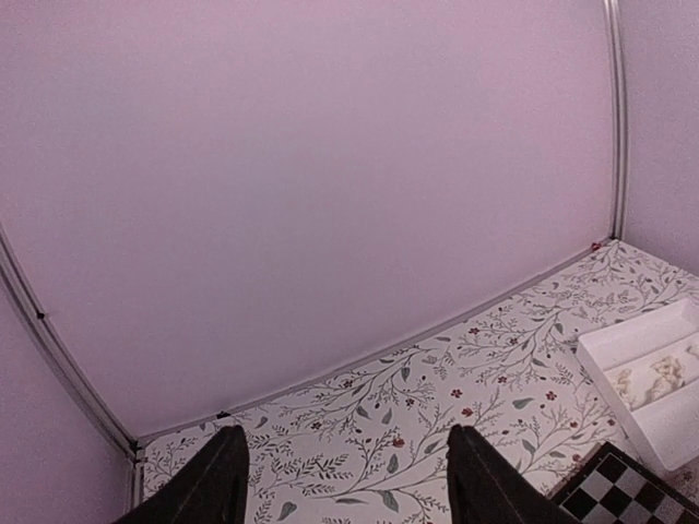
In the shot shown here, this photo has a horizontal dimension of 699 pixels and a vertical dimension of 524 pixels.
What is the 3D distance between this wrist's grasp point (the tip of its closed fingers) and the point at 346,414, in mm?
467

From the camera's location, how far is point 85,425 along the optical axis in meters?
0.452

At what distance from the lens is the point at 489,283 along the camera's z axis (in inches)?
27.26

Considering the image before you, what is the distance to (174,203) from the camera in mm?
451

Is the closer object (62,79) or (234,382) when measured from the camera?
(62,79)

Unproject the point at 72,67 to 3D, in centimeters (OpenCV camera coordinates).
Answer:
(-34.3, -23.8, 33.8)

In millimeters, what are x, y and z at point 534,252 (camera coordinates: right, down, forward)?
(393, -9, 711)

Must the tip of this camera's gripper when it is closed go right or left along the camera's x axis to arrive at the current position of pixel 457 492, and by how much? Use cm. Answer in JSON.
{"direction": "right", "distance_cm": 2.9}

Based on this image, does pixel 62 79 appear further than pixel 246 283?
No

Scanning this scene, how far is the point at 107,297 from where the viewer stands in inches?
17.97

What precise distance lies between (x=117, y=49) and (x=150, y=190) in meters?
0.191

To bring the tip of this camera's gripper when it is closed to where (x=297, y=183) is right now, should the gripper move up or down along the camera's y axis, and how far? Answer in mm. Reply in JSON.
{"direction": "up", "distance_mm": 152}

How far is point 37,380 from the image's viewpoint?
381 millimetres

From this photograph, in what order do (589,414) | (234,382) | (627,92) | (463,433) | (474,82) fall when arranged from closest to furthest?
(463,433)
(589,414)
(474,82)
(234,382)
(627,92)

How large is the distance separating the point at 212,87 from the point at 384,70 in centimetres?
23.8

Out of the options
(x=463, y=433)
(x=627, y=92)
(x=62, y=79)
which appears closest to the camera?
(x=463, y=433)

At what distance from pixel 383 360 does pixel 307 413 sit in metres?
0.157

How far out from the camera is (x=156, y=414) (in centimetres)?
54.7

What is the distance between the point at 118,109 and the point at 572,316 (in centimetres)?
77.8

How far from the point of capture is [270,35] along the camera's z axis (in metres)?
0.414

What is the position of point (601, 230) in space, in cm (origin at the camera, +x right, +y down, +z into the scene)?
(63.9, -6.5, 78.3)

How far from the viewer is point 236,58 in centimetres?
41.2

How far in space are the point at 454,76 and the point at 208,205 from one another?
41.4 cm

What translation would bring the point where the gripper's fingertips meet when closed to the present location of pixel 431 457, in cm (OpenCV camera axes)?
(11.0, 20.7, 33.0)

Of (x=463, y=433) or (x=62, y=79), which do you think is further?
(x=62, y=79)

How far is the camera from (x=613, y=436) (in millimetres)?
361

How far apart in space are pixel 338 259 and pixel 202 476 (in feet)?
1.632
